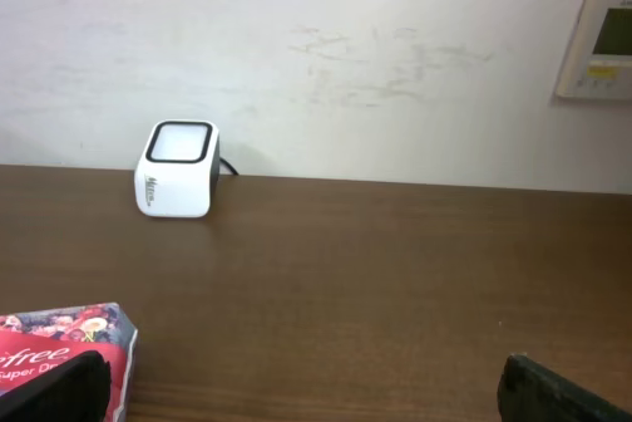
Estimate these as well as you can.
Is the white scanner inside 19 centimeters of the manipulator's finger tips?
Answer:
No.
